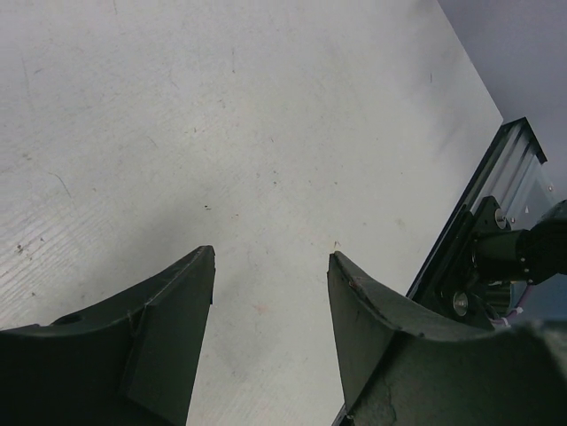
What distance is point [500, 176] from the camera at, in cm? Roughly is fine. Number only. 53
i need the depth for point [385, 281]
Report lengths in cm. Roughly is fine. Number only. 37
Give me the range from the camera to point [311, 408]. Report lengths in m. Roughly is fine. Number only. 0.30
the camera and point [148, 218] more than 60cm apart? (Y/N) N.
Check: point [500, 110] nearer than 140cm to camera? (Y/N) Y.
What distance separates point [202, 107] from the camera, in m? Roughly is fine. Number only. 0.29
